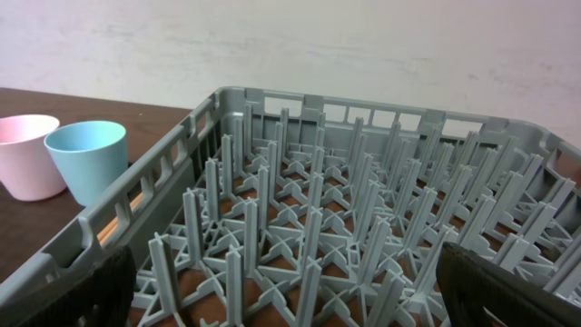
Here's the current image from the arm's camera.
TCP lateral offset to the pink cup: left 285 mm
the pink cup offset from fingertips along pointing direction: 212 mm
